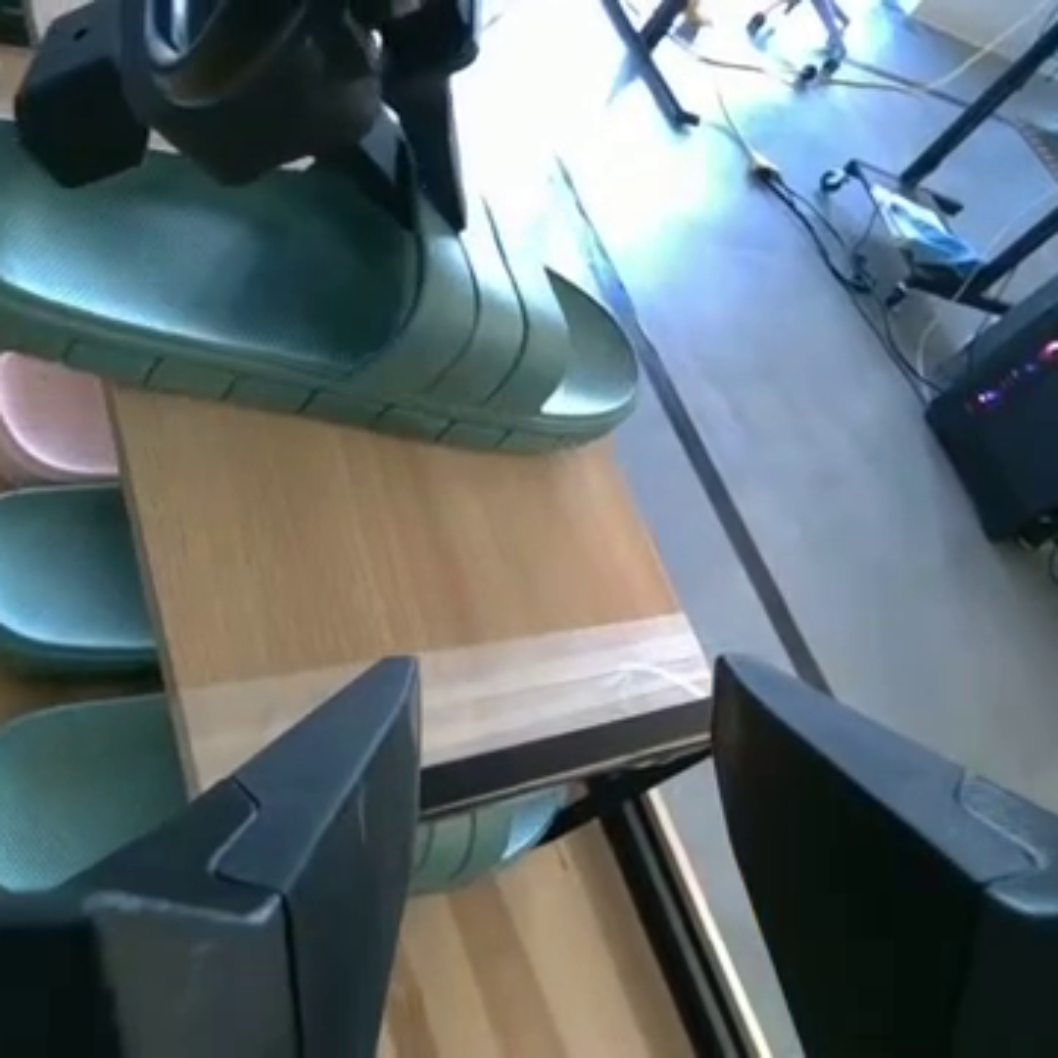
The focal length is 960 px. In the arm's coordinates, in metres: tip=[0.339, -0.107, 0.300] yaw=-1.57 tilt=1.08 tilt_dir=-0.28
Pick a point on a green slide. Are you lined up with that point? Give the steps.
Green slide: at (265, 286)
Spot straight below the gripper: below the picture
Gap right in the picture ≈ -0.028 m
Gap up in the picture ≈ 0.206 m
Picture right, in the arm's axes = (cos(yaw), sin(yaw)) = (cos(-1.57), sin(-1.57)) = (0.001, -1.000)
Picture up, in the arm's axes = (-sin(yaw), cos(yaw)) = (1.000, 0.001)
Move = gap right × picture right + gap up × picture up = -0.028 × (0.001, -1.000) + 0.206 × (1.000, 0.001) = (0.206, 0.028) m
Target = tip + move = (0.339, -0.107) + (0.206, 0.028) = (0.545, -0.079) m
Length of the move = √(0.206² + 0.028²) = 0.208 m
Lined up (within 0.02 m)? 0.208 ≥ 0.02, so no
